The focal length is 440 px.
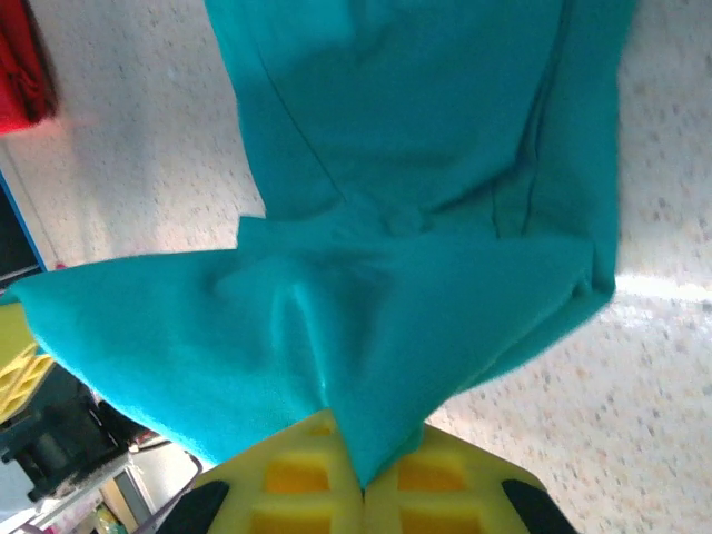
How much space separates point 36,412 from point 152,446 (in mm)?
141

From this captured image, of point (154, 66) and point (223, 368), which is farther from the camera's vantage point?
point (154, 66)

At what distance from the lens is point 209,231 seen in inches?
13.51

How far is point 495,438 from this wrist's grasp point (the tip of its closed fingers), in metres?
0.190

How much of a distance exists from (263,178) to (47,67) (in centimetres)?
28.3

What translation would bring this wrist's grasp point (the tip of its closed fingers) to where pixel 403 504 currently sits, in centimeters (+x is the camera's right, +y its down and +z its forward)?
(0.5, -0.3, -3.4)

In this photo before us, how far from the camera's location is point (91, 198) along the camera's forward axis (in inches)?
17.72

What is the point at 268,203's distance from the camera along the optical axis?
28.1 centimetres

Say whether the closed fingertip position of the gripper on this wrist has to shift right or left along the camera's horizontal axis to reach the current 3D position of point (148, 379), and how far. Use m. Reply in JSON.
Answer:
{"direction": "left", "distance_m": 0.078}

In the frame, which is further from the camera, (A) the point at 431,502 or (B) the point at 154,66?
(B) the point at 154,66

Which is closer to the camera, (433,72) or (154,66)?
(433,72)

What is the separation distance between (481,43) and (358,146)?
0.077 meters

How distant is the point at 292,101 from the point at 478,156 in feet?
0.369

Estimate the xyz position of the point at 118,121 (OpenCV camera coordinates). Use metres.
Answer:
(-0.200, -0.125, 0.360)

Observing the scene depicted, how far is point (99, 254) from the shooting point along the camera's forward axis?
1.626ft

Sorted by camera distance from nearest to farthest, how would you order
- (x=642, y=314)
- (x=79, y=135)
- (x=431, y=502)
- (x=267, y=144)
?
(x=431, y=502) → (x=642, y=314) → (x=267, y=144) → (x=79, y=135)

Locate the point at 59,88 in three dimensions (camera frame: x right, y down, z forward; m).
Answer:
(-0.274, -0.168, 0.396)

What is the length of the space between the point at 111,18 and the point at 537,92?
30.6 centimetres

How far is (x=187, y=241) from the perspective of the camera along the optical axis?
1.215ft

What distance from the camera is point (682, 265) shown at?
164 millimetres

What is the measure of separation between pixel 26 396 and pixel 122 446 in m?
0.316

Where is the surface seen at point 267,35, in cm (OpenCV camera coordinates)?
(-4.8, -12.6, 23.0)

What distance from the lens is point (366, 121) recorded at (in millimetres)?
218

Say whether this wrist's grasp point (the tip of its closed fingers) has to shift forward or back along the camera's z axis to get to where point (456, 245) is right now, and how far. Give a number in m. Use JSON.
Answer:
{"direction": "forward", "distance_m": 0.100}

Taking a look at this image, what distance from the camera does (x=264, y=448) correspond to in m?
0.073

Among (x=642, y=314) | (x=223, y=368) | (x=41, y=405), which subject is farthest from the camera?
(x=41, y=405)

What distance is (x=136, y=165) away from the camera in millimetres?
369
